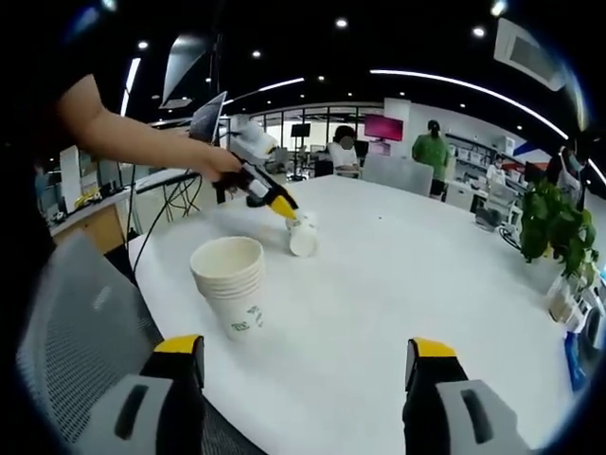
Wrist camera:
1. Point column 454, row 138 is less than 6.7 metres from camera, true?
yes
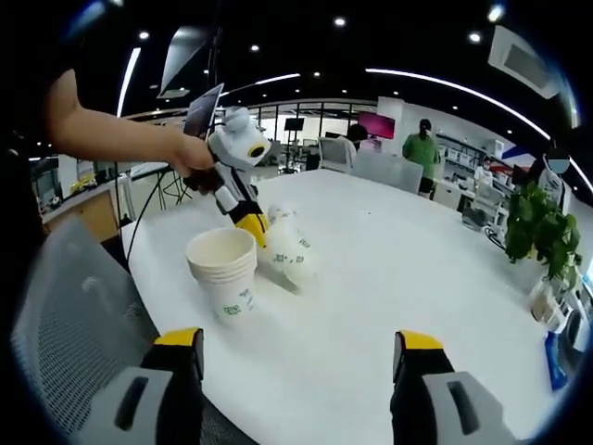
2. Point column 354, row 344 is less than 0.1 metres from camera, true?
no
